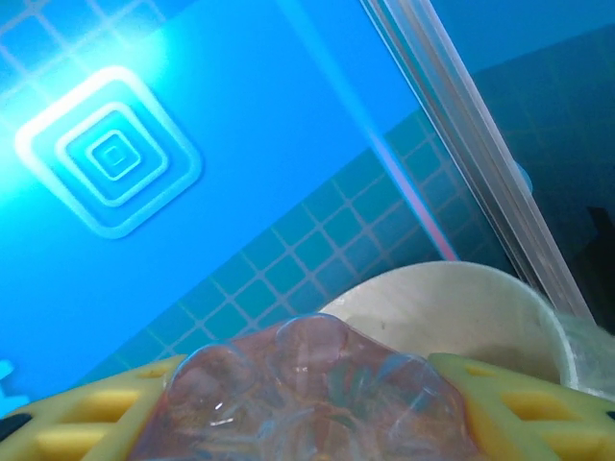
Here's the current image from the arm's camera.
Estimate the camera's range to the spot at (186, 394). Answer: It's roughly 72 millimetres from the lens.
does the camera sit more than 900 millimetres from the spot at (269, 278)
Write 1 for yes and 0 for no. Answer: 0
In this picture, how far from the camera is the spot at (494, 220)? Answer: The camera is 407 millimetres from the spot at (494, 220).
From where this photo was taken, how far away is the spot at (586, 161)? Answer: 303 millimetres or so.
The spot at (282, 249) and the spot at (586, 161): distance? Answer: About 271 millimetres, straight-line.
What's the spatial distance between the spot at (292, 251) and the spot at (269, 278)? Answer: Estimated: 35 millimetres.
